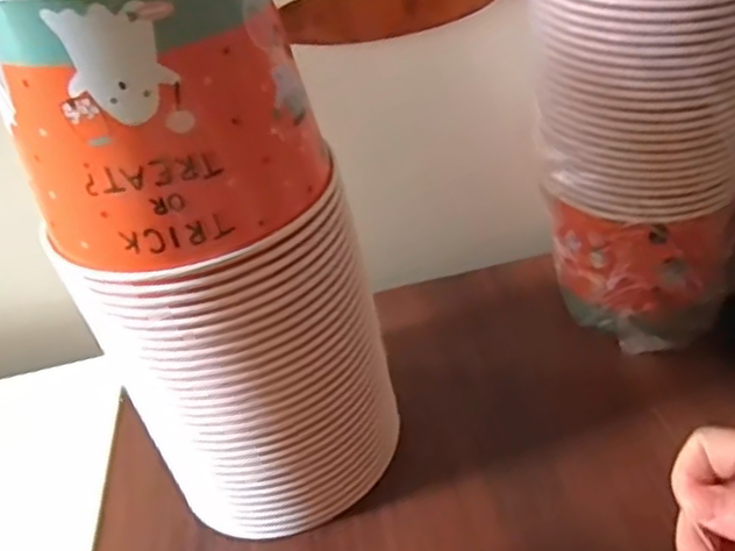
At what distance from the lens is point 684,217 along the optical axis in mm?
502

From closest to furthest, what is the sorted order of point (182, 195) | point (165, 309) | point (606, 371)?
1. point (182, 195)
2. point (165, 309)
3. point (606, 371)

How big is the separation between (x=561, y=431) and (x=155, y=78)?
1.234 feet

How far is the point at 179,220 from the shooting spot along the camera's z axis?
38.4cm

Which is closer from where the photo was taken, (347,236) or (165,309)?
(165,309)

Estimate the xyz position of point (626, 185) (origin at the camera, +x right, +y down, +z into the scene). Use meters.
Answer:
(0.189, -0.066, 0.501)

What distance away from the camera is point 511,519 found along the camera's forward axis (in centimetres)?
49.6

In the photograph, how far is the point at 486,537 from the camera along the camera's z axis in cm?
49.2

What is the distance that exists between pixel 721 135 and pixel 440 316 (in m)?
0.315

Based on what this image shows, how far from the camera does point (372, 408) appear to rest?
1.765 feet

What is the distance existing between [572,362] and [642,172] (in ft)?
0.608

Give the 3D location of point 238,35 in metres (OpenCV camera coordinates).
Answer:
(-0.058, -0.115, 0.363)

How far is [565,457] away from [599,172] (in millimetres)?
214

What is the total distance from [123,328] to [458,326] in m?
0.320

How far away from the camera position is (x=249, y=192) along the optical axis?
393mm

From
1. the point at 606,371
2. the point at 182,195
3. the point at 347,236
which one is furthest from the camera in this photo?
the point at 606,371

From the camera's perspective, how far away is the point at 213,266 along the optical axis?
40.2 cm

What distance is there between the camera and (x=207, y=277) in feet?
1.333

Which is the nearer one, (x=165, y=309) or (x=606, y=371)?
(x=165, y=309)

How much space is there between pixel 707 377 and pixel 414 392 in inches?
9.68

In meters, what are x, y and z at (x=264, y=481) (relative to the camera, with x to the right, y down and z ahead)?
(-0.061, 0.133, 0.500)

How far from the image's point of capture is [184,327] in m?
0.429

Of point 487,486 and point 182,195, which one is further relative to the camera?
point 487,486
